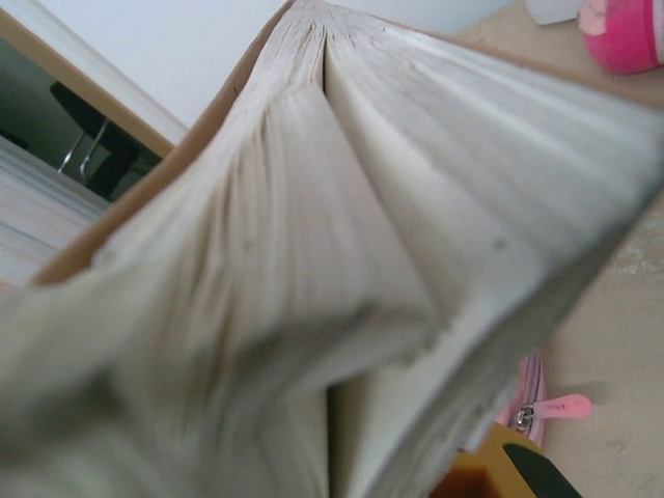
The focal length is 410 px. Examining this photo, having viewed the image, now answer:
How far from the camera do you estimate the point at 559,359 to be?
28.2 cm

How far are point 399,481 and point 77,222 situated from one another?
3.218 feet

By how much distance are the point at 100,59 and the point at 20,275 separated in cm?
43.1

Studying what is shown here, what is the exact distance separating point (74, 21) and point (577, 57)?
2.223ft

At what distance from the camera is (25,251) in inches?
30.57

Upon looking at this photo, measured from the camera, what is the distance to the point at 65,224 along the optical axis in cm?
84.2

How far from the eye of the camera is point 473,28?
0.53 meters

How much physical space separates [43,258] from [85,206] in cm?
14.2

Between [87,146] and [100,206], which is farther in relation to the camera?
[87,146]

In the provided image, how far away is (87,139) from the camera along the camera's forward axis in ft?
8.48

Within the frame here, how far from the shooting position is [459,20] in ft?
1.81

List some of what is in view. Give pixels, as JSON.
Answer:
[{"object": "page block", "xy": [342, 208]}]

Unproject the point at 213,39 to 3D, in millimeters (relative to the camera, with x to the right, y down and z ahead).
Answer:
(-183, -315, 609)

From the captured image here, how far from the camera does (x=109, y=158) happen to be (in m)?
2.60

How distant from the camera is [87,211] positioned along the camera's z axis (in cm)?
88.2

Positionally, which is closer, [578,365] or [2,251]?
[578,365]

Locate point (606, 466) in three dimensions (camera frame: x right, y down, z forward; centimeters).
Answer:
(16.2, 13.0, 23.9)

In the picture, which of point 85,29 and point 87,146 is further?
point 87,146
